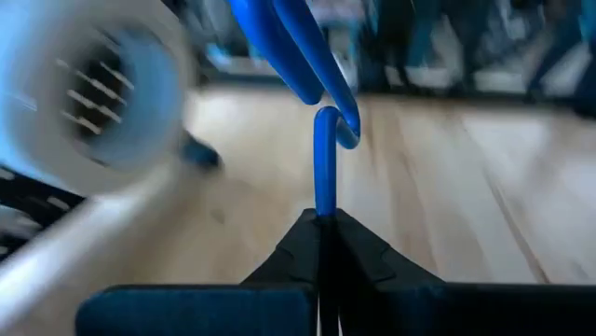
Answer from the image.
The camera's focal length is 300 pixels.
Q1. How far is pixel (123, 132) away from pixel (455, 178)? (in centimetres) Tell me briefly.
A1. The real-world distance between pixel (123, 132) and pixel (455, 178) is approximately 33.8 cm.

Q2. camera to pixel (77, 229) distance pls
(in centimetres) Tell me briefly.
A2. Along the camera's viewing axis, pixel (77, 229) is 27.9 cm out.

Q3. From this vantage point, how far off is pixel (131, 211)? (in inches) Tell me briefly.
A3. From where the picture was taken, pixel (131, 211) is about 11.8 in away.

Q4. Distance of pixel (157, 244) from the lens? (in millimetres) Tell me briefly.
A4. The range from the camera to pixel (157, 244) is 265 mm.

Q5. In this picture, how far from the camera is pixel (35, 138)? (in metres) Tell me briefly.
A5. Measured from the camera, pixel (35, 138) is 0.127 m away.

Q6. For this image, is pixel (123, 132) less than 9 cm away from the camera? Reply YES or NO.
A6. NO

